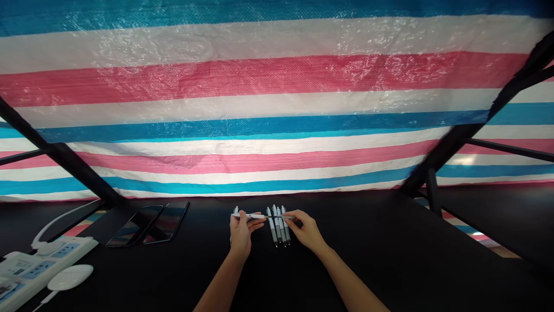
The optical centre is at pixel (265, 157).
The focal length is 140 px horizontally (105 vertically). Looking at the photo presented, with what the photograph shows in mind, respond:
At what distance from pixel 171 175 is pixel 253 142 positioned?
0.942 feet

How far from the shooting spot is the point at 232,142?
1.160 feet

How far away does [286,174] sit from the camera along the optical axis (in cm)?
40.8

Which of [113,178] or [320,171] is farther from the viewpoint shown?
[113,178]

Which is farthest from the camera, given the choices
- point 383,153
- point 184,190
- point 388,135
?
point 184,190

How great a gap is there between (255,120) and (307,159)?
0.661 ft

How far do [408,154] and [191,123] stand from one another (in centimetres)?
64.7

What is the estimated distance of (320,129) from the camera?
0.321m

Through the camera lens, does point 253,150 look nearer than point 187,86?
No

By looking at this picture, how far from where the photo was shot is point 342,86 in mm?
266

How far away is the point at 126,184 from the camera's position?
0.496m

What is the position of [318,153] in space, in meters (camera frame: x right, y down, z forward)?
(0.147, -0.013, 0.378)

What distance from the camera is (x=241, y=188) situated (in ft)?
1.506

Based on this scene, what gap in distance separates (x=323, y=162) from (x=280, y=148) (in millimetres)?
147

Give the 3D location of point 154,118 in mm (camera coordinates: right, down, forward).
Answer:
(-247, -111, 303)

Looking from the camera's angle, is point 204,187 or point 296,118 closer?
point 296,118

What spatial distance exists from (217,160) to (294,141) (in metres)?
0.221

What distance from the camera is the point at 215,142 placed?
360 millimetres

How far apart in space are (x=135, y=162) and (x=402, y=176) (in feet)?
2.974

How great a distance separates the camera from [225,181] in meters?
0.414

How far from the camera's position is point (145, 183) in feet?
1.557

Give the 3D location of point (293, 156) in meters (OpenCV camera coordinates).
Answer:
(0.075, -0.002, 0.375)

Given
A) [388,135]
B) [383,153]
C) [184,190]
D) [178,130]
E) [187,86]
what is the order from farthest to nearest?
[184,190]
[383,153]
[388,135]
[178,130]
[187,86]
